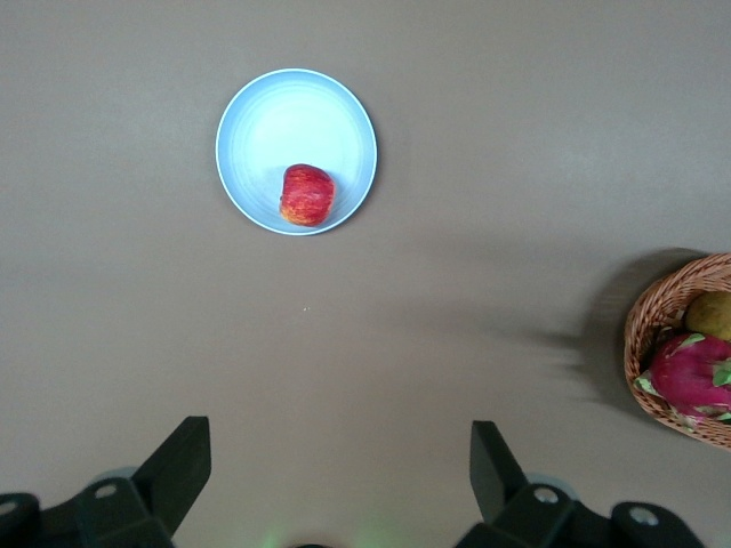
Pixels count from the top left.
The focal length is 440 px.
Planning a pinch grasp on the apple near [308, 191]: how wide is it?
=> about 5.9cm
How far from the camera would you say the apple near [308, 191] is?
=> about 50.2cm
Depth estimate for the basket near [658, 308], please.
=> about 53.8cm
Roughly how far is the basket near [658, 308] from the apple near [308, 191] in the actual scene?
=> about 44.6cm
